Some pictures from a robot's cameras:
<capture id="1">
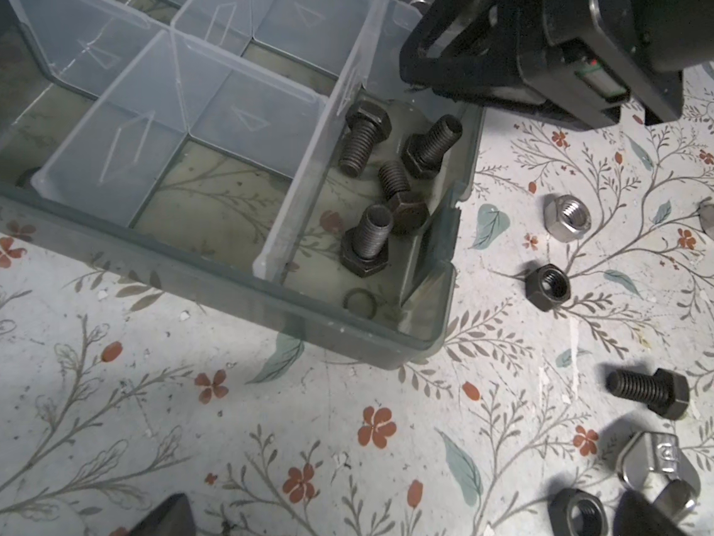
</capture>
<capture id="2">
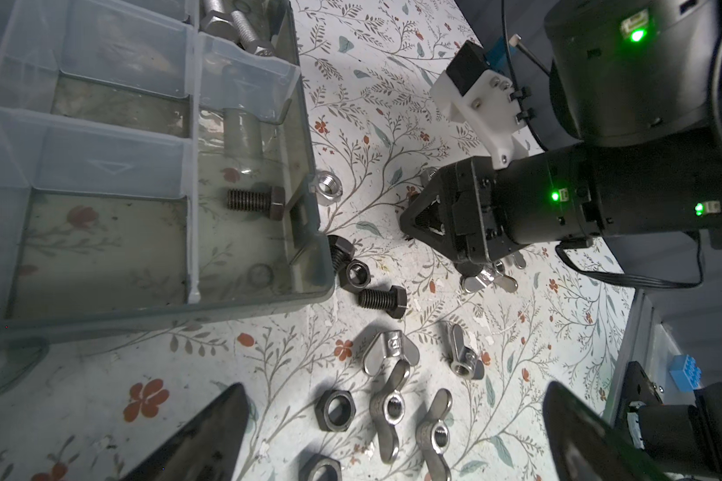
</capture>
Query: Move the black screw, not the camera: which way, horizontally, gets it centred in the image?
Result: right
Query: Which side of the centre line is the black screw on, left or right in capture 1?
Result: right
